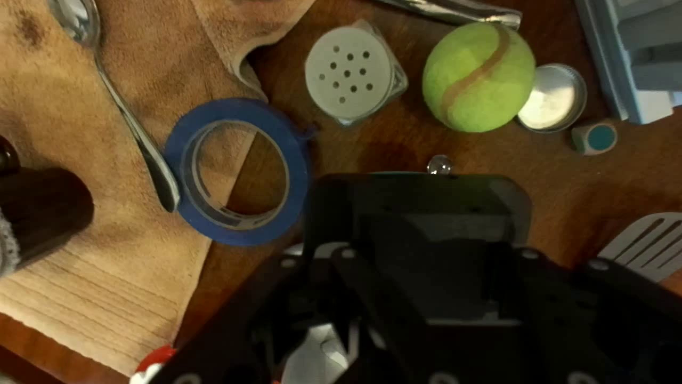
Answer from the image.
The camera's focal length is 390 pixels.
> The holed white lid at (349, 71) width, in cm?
3.9 cm
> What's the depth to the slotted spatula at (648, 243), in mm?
248 mm
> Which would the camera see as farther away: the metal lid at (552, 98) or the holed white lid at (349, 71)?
the metal lid
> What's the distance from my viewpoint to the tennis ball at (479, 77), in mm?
202 mm
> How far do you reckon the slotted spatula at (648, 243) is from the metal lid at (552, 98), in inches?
4.3 in
